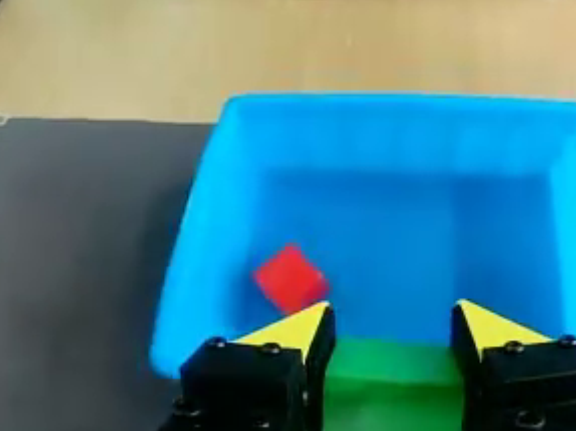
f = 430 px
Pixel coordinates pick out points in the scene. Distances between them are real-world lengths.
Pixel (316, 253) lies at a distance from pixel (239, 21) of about 160.4 cm.
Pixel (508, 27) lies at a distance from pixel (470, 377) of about 156.6 cm.
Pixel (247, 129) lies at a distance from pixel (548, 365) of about 23.0 cm.
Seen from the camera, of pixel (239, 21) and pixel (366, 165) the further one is pixel (239, 21).
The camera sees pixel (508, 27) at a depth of 126.9 cm.
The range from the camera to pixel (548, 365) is 7.1 cm.
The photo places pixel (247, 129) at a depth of 27.0 cm.
